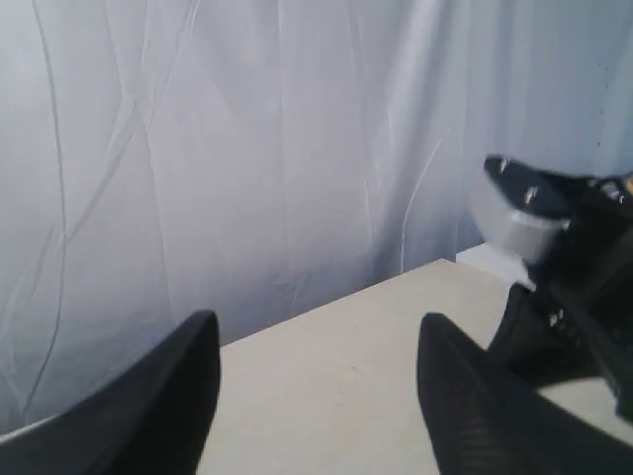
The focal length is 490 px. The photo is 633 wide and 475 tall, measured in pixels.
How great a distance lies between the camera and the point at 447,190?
1251 millimetres

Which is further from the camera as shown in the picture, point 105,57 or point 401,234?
point 401,234

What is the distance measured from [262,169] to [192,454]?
2.716 ft

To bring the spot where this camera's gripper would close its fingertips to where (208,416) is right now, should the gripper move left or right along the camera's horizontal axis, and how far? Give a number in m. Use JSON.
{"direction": "left", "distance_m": 0.026}

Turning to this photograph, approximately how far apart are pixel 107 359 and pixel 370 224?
601 mm

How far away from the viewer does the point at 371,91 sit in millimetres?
1020

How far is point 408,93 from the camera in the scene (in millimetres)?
1084

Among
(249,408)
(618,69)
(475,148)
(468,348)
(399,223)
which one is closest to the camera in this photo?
(468,348)

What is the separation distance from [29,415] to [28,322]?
161mm

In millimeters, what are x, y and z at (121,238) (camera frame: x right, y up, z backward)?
(-314, -39, -792)

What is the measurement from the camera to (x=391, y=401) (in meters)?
0.678

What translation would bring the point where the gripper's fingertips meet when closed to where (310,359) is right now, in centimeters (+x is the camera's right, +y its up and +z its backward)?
(-1.1, -19.7, -65.2)

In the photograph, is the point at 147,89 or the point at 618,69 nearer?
the point at 147,89

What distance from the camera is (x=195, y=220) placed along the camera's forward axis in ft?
2.819

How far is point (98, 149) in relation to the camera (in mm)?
738

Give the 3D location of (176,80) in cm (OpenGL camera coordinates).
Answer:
(-22.1, 21.3, -77.8)

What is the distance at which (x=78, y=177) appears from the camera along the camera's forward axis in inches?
28.79

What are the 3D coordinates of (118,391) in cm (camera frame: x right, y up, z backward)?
(-3.2, -2.9, -8.1)

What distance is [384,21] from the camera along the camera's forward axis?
99.0 cm

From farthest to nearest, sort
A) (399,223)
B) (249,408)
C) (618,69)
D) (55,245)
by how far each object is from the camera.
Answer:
(618,69) > (399,223) > (55,245) > (249,408)

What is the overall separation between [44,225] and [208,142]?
280 mm

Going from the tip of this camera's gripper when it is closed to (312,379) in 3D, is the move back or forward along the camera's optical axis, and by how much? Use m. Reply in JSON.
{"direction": "forward", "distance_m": 0.606}

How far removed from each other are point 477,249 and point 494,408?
3.730 feet

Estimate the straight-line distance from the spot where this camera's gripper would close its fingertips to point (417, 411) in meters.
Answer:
0.602

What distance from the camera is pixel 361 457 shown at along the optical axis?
585mm

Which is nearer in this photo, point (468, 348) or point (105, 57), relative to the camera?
point (468, 348)

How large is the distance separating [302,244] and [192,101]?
1.217 feet
